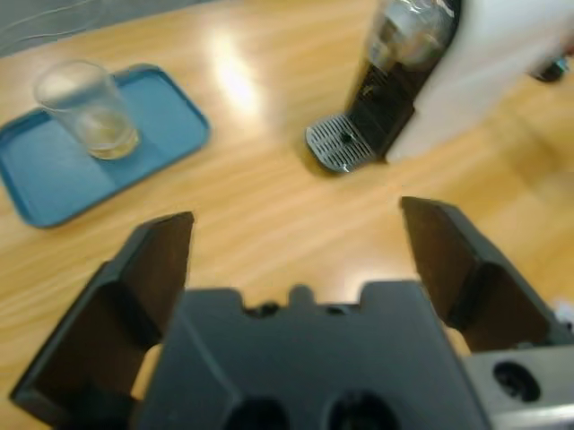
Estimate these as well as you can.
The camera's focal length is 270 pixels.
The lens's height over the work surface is 31 cm.
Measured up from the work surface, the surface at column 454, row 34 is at 18 cm.
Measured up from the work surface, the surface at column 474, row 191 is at 0 cm.
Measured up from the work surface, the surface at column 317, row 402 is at 26 cm.
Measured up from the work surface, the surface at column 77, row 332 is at 24 cm.
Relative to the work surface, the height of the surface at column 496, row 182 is 0 cm.
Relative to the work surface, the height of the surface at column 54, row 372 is 24 cm.
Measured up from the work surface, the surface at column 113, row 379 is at 22 cm.
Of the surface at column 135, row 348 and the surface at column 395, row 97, the surface at column 135, row 348 is higher.
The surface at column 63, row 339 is 24 cm above the work surface.
